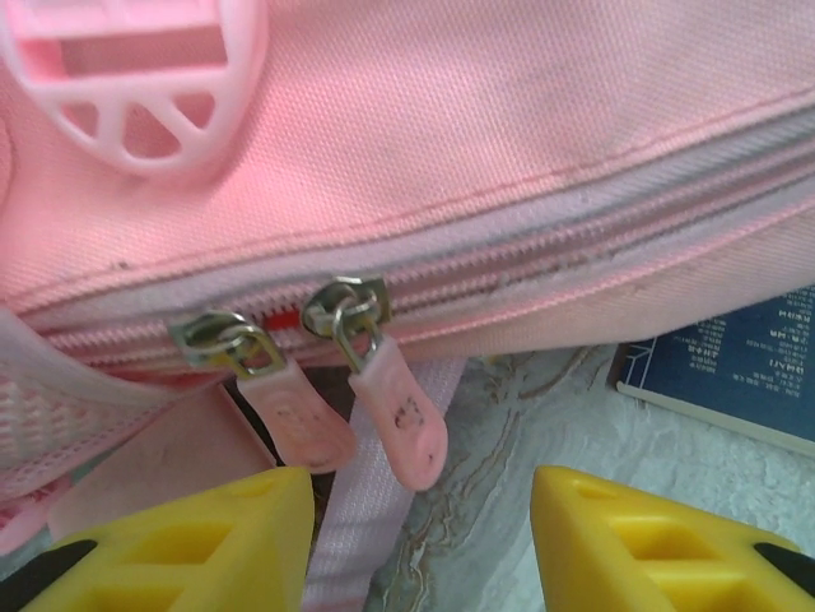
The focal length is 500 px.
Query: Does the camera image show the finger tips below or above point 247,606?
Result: above
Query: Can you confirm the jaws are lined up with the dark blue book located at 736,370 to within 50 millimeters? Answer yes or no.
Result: no
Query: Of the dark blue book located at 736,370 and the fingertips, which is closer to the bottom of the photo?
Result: the fingertips
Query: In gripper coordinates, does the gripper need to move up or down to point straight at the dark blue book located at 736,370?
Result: down
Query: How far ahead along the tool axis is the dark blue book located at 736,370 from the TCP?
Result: 9.8 centimeters
